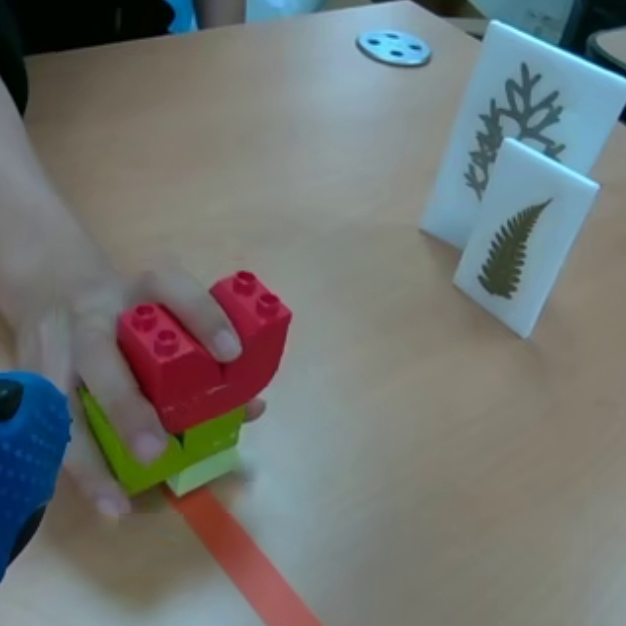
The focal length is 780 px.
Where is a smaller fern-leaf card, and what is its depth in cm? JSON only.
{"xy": [508, 255], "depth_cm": 47.4}
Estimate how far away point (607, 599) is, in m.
0.365
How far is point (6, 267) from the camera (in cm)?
38.4
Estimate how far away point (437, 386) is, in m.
0.444
